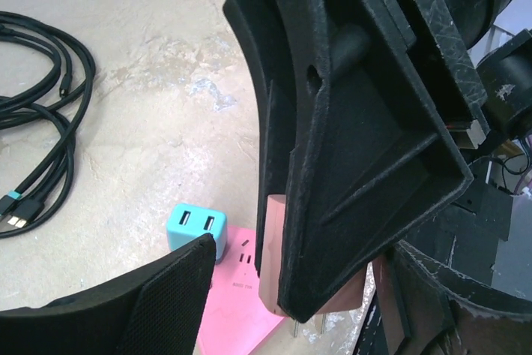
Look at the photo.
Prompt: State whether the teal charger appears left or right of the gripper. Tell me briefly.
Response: Left.

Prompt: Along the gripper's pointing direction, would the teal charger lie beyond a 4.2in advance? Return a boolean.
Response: false

